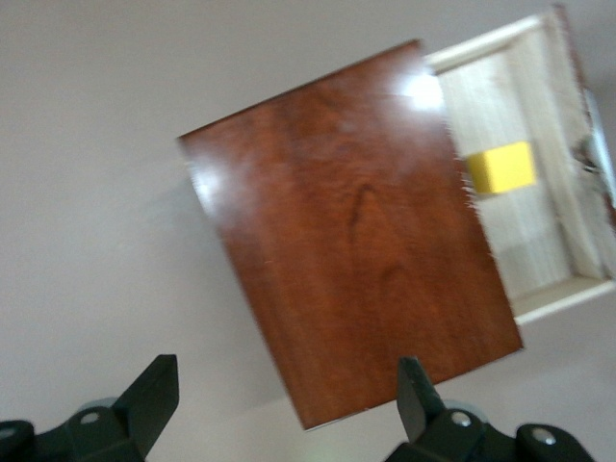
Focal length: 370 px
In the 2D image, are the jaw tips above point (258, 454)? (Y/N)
Y
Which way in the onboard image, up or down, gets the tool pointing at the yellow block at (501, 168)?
up
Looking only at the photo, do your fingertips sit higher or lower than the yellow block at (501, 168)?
lower
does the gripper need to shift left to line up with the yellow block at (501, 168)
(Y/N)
N
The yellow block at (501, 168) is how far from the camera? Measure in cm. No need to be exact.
43 cm
